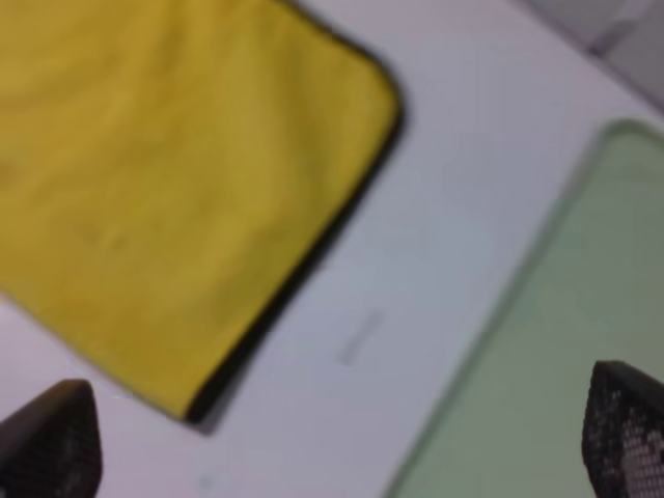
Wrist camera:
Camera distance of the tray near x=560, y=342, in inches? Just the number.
16.9
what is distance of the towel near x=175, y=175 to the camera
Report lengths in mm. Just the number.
410
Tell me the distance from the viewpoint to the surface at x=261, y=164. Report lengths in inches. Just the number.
16.6
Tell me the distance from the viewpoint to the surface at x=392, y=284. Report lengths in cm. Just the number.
42.1
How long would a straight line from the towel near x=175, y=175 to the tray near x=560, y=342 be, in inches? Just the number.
11.0
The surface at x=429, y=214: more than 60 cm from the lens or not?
no
